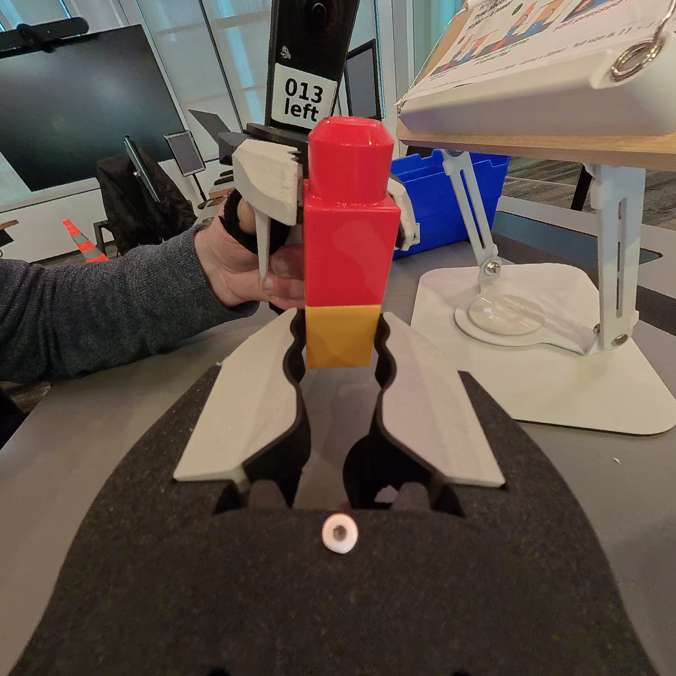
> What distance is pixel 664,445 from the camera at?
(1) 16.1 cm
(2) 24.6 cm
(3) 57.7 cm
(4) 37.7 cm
(1) 16.1 cm
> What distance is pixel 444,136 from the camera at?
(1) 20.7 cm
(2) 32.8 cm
(1) 20.7 cm
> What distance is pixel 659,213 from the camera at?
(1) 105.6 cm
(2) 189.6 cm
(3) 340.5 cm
(2) 189.6 cm
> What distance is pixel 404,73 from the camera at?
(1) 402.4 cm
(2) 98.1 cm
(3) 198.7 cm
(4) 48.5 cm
(1) 402.4 cm
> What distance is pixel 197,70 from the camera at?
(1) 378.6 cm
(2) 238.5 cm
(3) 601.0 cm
(1) 378.6 cm
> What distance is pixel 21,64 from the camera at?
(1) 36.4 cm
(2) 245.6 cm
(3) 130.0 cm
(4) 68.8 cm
(2) 245.6 cm
